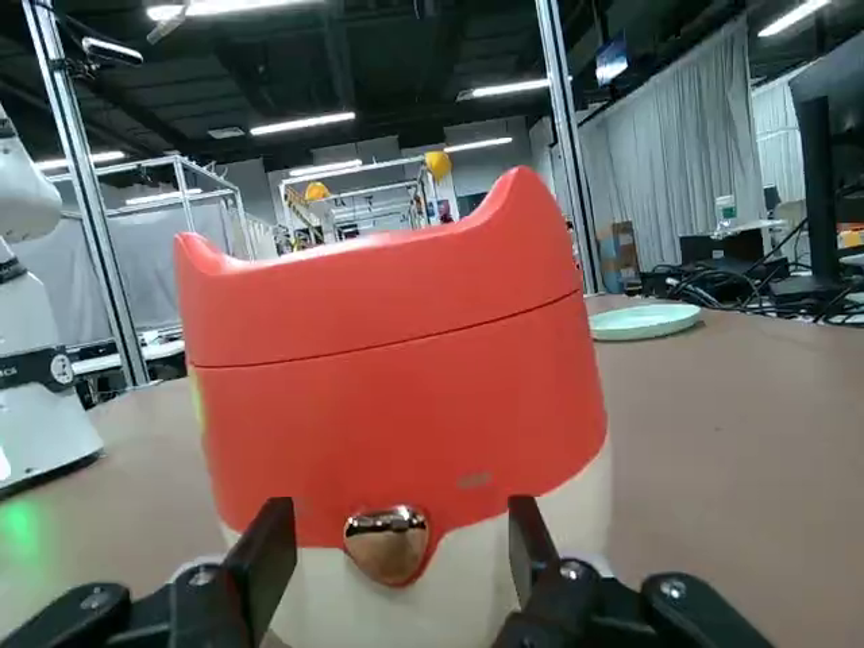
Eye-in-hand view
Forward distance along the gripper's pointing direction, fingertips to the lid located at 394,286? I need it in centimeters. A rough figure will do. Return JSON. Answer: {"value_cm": 1}
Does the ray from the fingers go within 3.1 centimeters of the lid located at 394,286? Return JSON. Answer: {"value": false}
